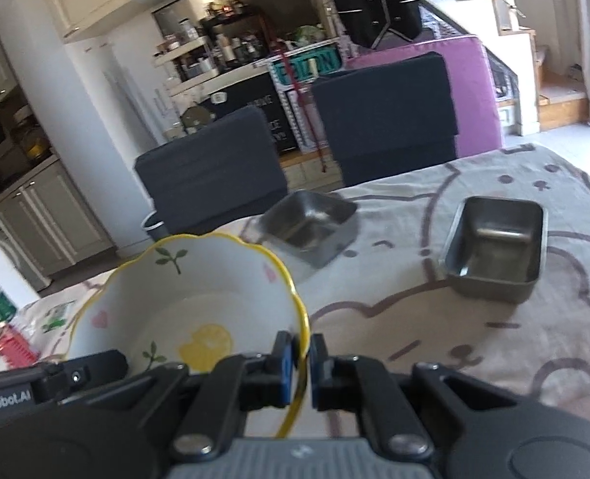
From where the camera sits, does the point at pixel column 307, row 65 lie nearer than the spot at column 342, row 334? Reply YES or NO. NO
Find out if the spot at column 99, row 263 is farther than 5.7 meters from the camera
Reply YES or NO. NO
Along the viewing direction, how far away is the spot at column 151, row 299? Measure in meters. I'd say 0.198 meters.
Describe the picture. A black robot gripper is at the rim of a yellow-edged bowl on a cloth-covered table with two metal tins, with chairs and a kitchen area behind.
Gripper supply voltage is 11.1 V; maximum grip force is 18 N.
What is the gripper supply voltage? 11.1 V
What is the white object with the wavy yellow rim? A bowl with a lemon design
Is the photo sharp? It is fairly clear overall, though a little soft and grainy.
